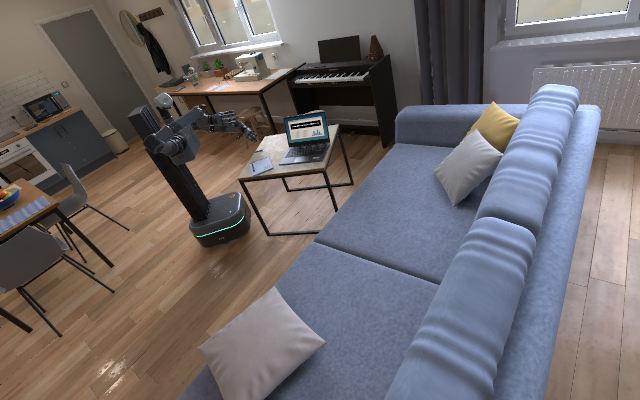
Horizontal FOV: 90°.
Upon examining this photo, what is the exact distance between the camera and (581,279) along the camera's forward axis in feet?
5.526

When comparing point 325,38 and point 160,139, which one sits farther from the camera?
point 325,38

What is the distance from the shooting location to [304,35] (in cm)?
341.5

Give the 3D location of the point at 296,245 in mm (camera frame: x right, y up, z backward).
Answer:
(-182, -352, -2486)

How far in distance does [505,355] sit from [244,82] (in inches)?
148.86

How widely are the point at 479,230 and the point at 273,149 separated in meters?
1.856

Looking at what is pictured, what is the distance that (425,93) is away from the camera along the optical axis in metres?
2.843

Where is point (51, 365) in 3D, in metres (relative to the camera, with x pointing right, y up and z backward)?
(-1.855, -1.143, -2.221)

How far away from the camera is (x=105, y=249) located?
3.205m

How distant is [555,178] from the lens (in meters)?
1.114

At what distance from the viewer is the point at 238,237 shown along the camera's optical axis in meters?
2.694

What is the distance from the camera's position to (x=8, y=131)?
4.650 m

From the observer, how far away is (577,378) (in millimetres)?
1364

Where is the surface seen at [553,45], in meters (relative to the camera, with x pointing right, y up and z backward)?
(1.608, 1.064, -2.213)

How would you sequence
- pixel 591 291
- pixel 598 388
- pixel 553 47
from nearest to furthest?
pixel 598 388, pixel 591 291, pixel 553 47

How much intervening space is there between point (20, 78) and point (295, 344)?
5.910 metres

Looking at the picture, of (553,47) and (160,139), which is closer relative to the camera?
(160,139)

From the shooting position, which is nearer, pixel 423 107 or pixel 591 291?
pixel 591 291

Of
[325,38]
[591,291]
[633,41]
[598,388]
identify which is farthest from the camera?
[325,38]

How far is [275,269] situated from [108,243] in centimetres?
205.6

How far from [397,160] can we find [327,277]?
3.338 ft

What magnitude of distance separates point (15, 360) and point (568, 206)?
351.2cm

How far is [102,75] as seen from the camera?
540.8 cm
